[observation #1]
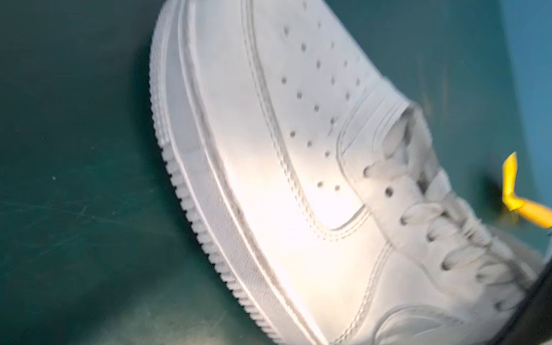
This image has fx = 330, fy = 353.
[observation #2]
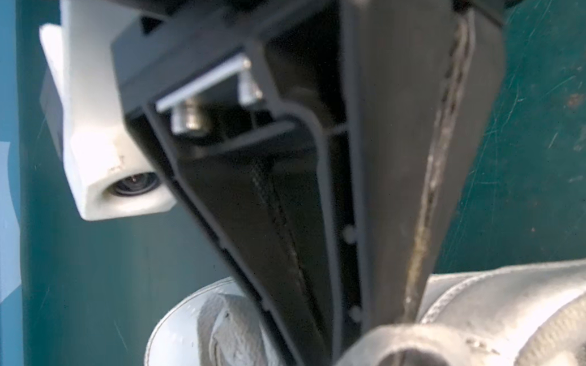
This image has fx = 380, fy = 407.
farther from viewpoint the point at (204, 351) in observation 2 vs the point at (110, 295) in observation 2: the point at (110, 295) in observation 2
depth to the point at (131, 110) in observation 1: 14.2 cm
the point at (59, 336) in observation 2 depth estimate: 35.1 cm
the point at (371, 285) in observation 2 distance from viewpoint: 6.9 cm
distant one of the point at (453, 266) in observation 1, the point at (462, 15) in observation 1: the point at (462, 15) in observation 1
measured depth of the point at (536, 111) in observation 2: 15.5 cm
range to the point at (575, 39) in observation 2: 14.9 cm
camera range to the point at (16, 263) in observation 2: 38.2 cm
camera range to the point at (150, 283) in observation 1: 13.3 cm
